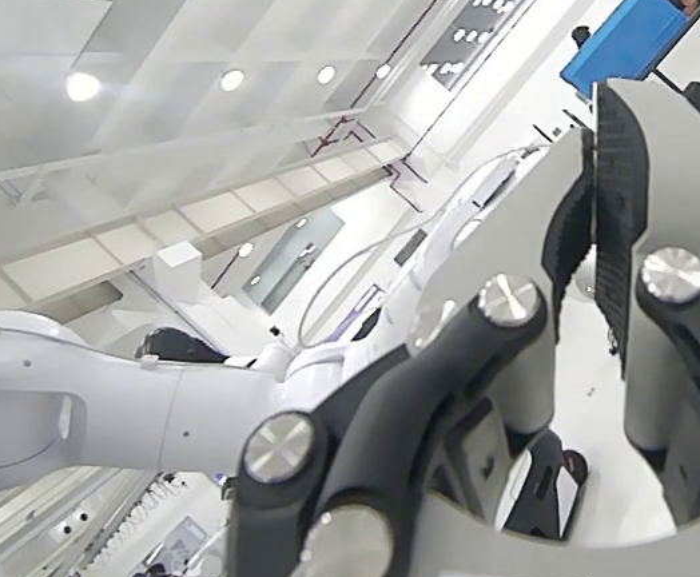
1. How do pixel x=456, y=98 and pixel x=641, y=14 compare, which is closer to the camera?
pixel x=641, y=14
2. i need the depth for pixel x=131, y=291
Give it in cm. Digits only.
617
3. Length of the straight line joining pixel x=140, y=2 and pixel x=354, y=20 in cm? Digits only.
220
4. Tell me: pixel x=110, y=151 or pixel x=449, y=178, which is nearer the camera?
pixel x=110, y=151
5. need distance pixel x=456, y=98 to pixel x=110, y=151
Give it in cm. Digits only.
304
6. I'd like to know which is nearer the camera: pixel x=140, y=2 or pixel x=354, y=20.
pixel x=140, y=2
